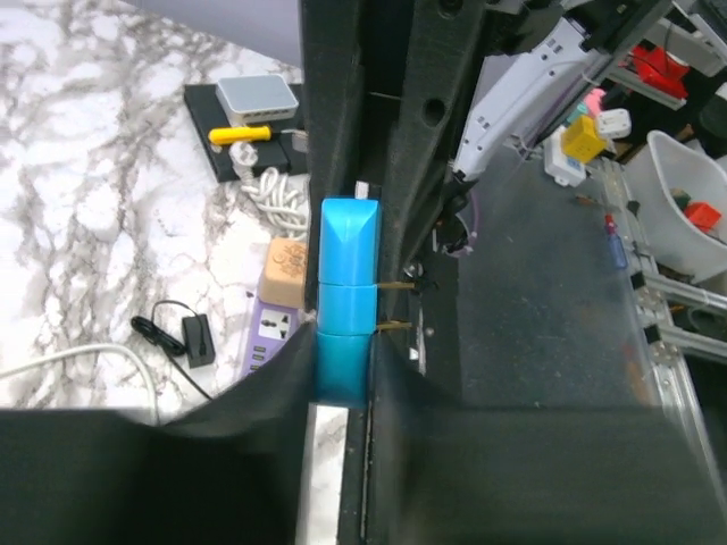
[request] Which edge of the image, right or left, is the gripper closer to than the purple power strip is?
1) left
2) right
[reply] 2
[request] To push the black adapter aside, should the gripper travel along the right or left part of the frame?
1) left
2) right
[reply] 1
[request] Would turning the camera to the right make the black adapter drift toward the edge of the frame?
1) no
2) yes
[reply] 2
